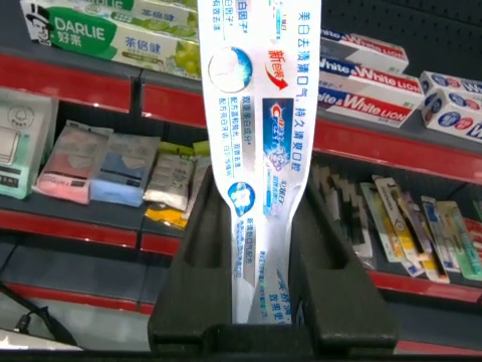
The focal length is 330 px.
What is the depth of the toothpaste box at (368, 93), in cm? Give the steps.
Real size: about 6.2 cm
Edge pixels: (363, 118), (374, 69)
Apparent size = sqrt((374 - 363)^2 + (118 - 69)^2) = 50 px
Depth = focal length * real size / apparent size = 330 * 6.2 / 50 = 40.9 cm
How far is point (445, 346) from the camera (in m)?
1.079
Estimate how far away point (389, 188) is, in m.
0.894
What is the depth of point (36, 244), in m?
1.071
